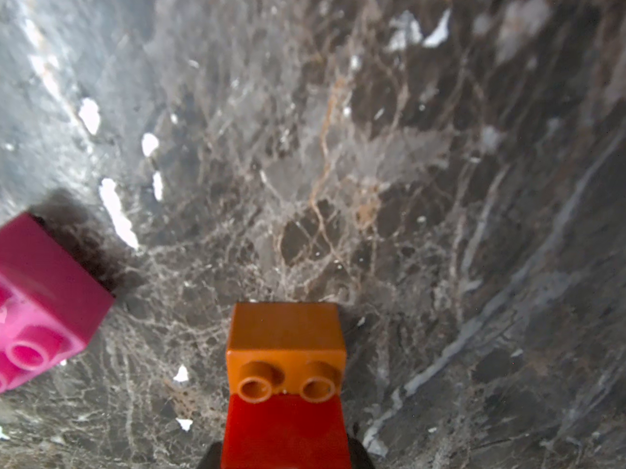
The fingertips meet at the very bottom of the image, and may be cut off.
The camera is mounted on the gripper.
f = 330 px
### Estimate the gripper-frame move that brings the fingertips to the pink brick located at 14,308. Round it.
Left: 6 cm, up: 5 cm and forward: 0 cm.

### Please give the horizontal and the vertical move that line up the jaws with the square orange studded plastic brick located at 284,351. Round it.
Right: 0 cm and up: 3 cm.

